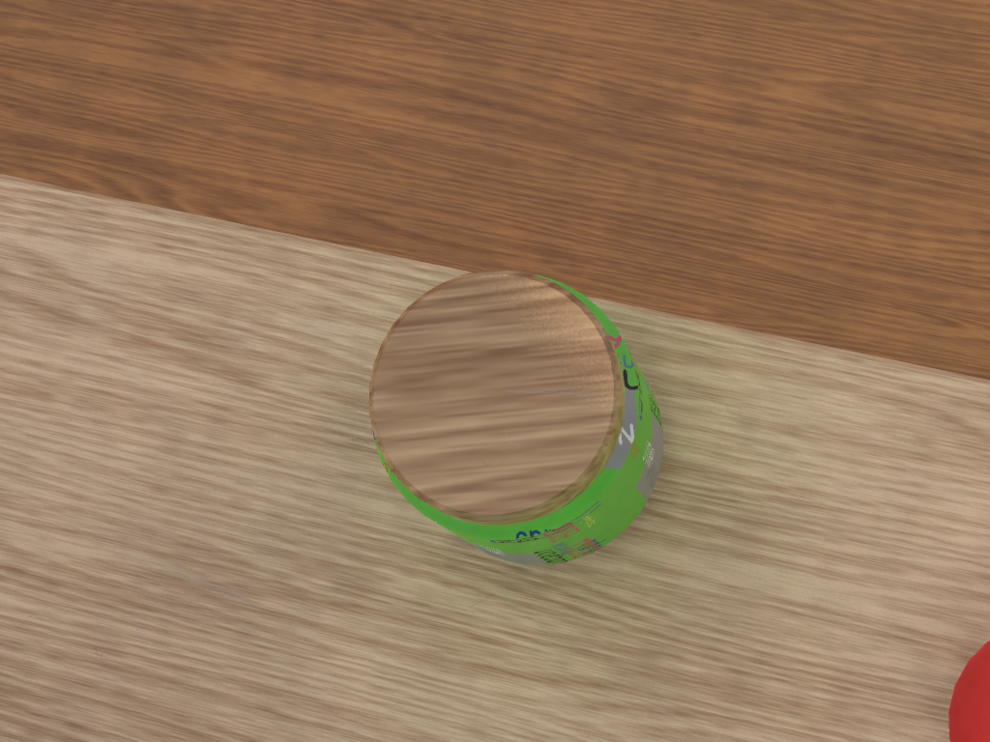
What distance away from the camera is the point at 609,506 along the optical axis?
2.451ft

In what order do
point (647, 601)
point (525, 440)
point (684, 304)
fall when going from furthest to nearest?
point (684, 304), point (647, 601), point (525, 440)

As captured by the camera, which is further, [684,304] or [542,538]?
[684,304]

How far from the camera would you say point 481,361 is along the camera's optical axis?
718 mm

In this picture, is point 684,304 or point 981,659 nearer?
point 981,659

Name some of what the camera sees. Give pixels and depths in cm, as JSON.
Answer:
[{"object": "jar", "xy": [515, 416], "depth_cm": 71.3}]

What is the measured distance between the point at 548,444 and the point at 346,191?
0.88 m

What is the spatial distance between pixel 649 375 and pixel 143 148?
0.85m

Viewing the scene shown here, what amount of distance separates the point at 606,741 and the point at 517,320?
16.5cm

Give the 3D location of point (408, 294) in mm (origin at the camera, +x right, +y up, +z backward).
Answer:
(-32, 28, -835)

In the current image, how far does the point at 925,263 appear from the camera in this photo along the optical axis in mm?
1488

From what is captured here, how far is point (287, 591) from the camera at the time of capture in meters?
0.82

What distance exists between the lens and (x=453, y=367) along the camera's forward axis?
71.9cm

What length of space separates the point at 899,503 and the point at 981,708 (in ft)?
0.30

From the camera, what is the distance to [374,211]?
155.9 centimetres

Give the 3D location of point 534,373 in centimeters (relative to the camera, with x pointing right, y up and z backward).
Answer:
(1.2, -0.1, -71.4)

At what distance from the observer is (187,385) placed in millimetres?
843

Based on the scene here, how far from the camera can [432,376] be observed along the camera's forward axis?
2.361 feet
